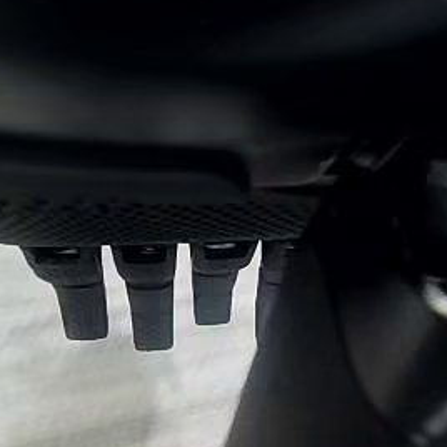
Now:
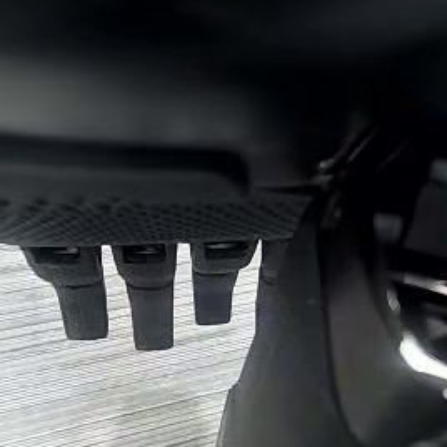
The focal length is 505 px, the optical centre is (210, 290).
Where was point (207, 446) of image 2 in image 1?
[163, 426]
